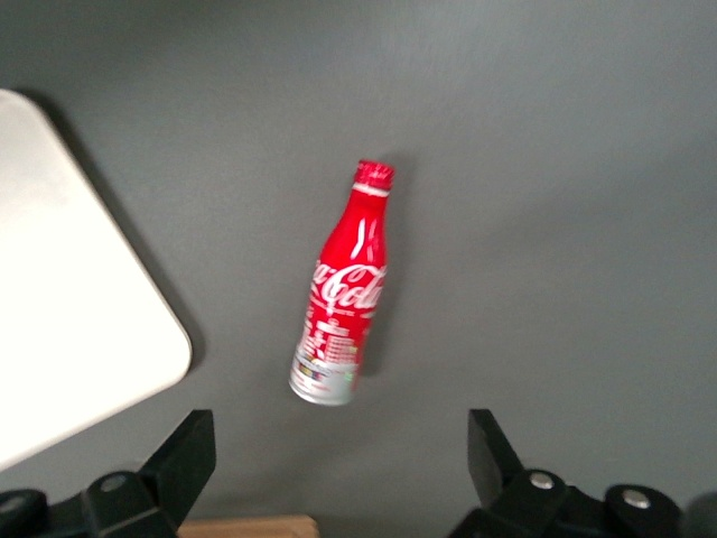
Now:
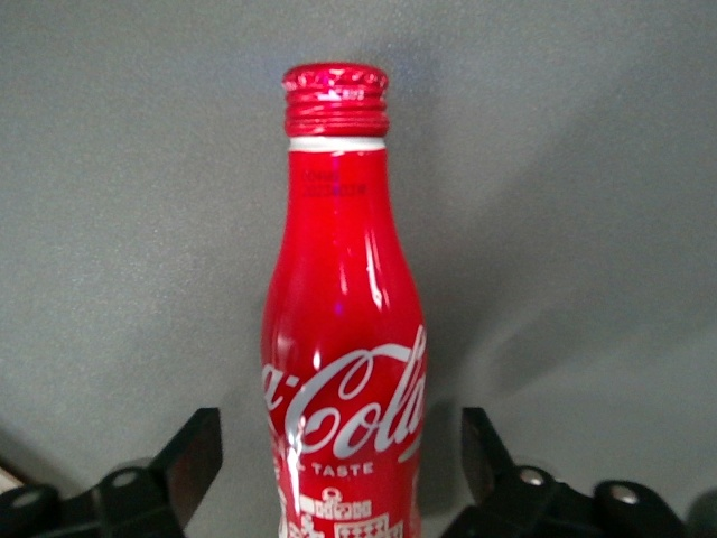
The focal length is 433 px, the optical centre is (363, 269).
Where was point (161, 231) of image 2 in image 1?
[281, 202]
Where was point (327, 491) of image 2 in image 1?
[333, 320]
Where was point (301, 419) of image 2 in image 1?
[330, 286]
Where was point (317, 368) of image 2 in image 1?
[343, 267]
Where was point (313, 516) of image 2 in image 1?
[324, 331]
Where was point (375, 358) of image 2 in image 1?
[365, 270]
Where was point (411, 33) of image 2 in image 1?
[409, 152]
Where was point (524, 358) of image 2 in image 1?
[425, 302]
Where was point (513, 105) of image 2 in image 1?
[443, 191]
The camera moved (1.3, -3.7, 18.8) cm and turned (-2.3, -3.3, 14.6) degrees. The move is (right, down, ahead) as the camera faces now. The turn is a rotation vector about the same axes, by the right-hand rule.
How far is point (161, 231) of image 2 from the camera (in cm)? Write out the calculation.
Same point in image 1: (281, 202)
Lens distortion: small
Without the rotation = (281, 202) rotated by (2.3, 3.3, -14.6) degrees = (290, 205)
Disparity in x = 290 - 161 = 129 px
Pixels from centre = 290 - 363 = -73 px
Depth = (focal length * move right - pixels from centre * move ahead) / disparity = (433 * 1.3 - (-73) * 18.8) / 129 = (562.9 - (-1372.4)) / 129 = 1935.3 / 129 = 15.0 cm
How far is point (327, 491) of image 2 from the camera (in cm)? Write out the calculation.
Same point in image 1: (333, 320)
Lens distortion: small
Without the rotation = (333, 320) rotated by (2.3, 3.3, -14.6) degrees = (369, 305)
Disparity in y = 305 - 491 = -186 px
Pixels from centre = 305 - 269 = 36 px
Depth = (focal length * move down - pixels from centre * move ahead) / disparity = (433 * (-3.7) - 36 * 18.8) / (-186) = (-1602.1 - 676.8) / (-186) = -2278.9 / (-186) = 12.3 cm
